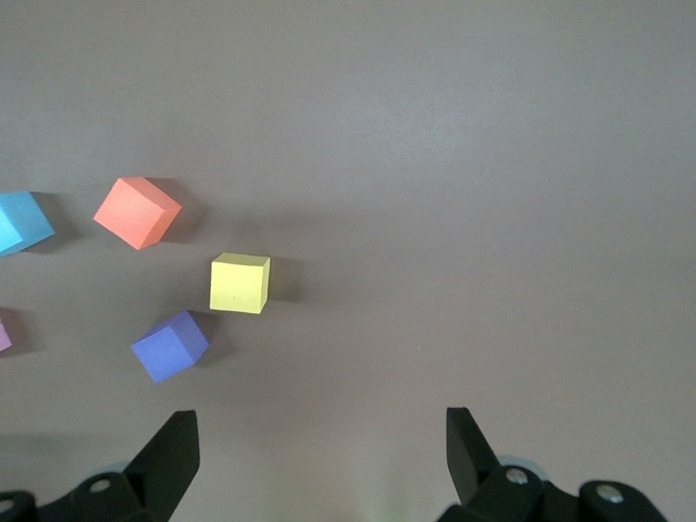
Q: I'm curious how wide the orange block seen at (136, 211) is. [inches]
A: 3.1 inches
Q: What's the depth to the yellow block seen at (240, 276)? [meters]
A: 0.507 meters
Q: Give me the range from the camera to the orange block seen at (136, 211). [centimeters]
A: 49.1 centimeters
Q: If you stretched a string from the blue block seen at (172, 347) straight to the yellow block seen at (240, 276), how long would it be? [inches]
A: 5.1 inches
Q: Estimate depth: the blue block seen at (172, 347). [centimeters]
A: 52.6 centimeters
